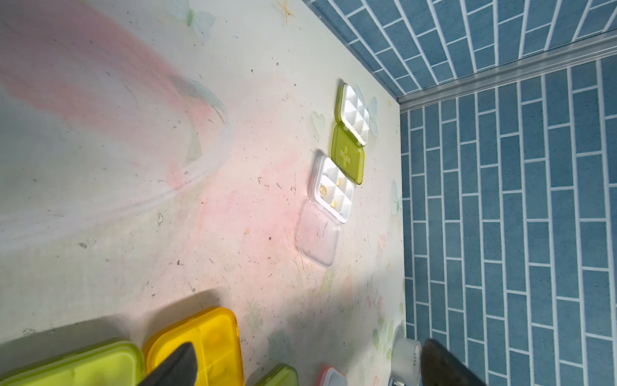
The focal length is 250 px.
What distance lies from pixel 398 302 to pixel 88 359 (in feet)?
2.02

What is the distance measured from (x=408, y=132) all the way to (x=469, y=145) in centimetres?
16.2

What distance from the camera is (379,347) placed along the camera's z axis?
502 mm

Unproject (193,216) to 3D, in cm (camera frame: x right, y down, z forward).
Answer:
(-9.9, 1.9, 21.1)

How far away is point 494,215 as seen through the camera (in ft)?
1.97

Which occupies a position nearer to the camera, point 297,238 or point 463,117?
point 297,238

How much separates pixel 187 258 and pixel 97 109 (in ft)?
0.38

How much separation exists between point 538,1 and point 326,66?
1.188ft

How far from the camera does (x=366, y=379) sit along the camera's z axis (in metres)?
0.45

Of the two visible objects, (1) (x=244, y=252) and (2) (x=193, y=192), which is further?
(1) (x=244, y=252)

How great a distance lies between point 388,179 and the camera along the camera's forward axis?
0.60 m

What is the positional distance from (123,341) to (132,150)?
0.12 metres

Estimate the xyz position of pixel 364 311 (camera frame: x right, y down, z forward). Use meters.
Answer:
(0.105, 0.209, 0.453)

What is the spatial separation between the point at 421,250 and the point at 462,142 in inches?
11.54

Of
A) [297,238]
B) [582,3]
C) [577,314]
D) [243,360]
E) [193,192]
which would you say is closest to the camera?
[193,192]

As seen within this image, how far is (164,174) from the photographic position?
19.5 cm

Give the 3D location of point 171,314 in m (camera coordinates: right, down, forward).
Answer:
(-0.109, 0.090, 0.191)

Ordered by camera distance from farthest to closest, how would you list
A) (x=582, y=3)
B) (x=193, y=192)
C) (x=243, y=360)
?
(x=582, y=3), (x=243, y=360), (x=193, y=192)

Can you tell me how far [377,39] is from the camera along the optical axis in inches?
19.25

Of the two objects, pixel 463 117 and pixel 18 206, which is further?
pixel 463 117

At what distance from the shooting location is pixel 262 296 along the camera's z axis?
0.867 ft

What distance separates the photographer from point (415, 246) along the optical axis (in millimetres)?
708

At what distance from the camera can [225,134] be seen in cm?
24.2
